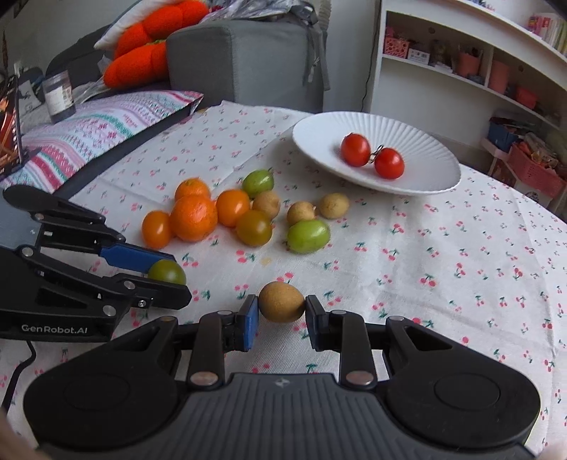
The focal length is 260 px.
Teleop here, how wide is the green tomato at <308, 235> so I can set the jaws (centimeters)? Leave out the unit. 3.5
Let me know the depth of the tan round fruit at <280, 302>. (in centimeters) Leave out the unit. 13.9
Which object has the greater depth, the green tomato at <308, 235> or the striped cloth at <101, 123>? striped cloth
